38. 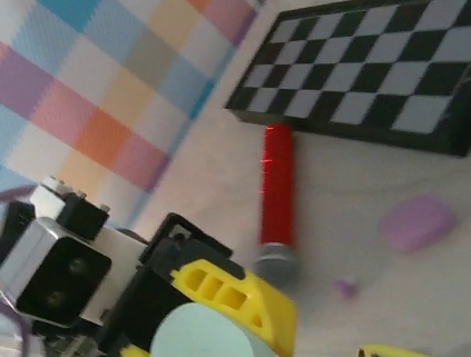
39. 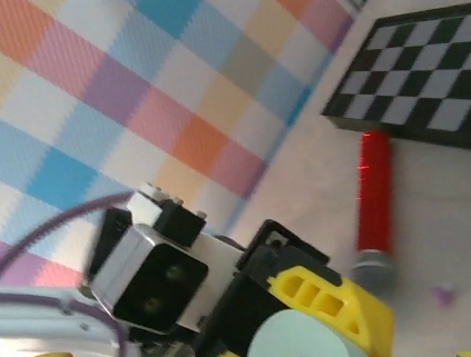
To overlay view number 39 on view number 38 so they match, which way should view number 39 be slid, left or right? left
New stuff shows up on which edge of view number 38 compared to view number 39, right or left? right
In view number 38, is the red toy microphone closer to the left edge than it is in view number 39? yes
